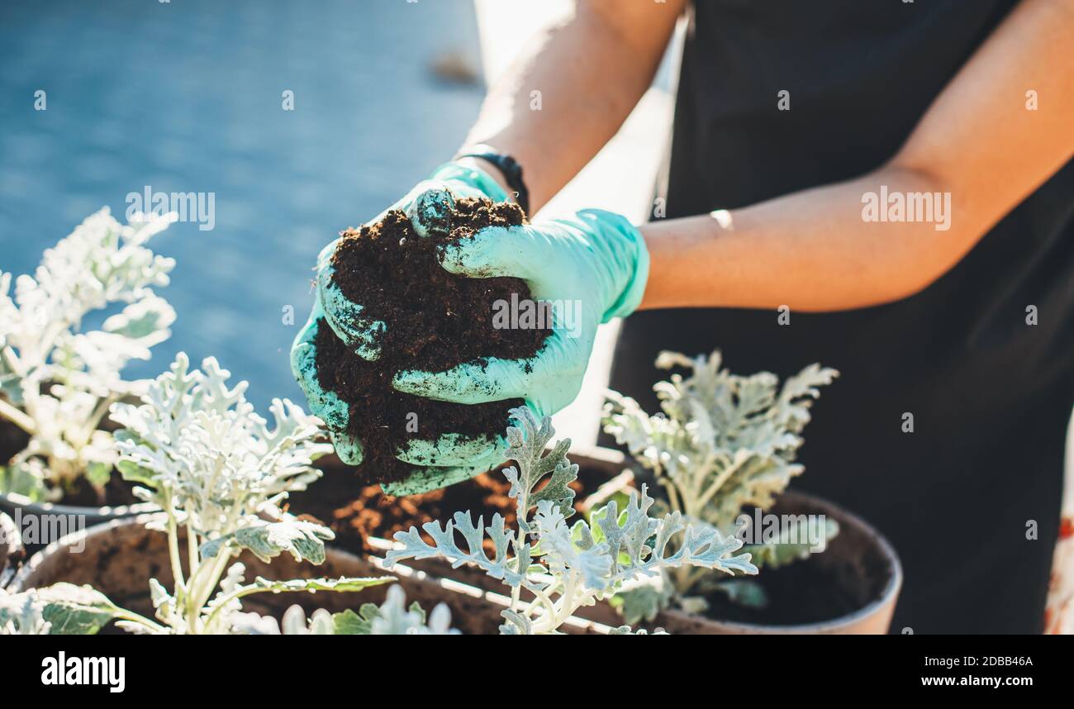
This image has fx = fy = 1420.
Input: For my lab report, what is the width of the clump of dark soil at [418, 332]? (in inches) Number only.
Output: 5
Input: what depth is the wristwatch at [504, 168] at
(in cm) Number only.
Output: 93
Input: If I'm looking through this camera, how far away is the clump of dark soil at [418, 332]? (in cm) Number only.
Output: 74
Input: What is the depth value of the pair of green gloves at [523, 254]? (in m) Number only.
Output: 0.76
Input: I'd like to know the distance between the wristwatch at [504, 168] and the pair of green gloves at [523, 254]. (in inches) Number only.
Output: 7
